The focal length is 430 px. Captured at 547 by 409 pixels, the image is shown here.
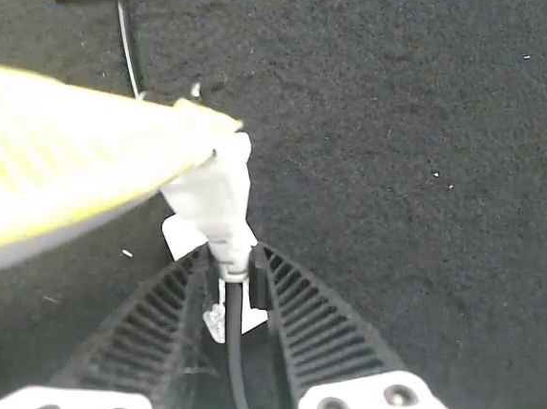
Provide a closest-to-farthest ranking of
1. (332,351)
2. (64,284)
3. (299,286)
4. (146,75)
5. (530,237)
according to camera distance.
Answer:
(332,351) < (299,286) < (64,284) < (146,75) < (530,237)

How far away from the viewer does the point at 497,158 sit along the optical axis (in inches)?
8.15

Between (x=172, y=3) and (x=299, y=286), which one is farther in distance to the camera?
(x=172, y=3)

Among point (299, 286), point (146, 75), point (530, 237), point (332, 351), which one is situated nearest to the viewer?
point (332, 351)

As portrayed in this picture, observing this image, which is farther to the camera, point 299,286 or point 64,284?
point 64,284

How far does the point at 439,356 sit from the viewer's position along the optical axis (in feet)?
0.59

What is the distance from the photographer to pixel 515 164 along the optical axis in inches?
8.21

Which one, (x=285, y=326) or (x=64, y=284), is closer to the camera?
(x=285, y=326)

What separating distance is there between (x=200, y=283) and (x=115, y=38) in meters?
0.12

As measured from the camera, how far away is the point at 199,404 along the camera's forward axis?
15.9 centimetres

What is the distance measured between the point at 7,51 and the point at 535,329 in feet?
0.82

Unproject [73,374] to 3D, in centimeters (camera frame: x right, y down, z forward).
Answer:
(-3.5, 3.0, 7.6)

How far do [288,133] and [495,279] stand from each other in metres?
0.11

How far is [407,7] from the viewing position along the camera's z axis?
213 mm

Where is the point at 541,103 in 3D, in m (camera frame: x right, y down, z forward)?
(0.133, -0.050, 0.218)

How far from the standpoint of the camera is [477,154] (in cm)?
20.5

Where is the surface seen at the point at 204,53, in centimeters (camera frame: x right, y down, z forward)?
(-3.0, -6.5, 18.7)

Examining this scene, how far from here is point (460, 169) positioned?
0.20 metres

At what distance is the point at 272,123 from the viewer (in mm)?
187

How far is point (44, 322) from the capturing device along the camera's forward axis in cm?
15.5

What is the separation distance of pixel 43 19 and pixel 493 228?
0.21 m

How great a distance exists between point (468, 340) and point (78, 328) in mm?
155

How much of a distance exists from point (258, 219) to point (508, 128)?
13.1 centimetres
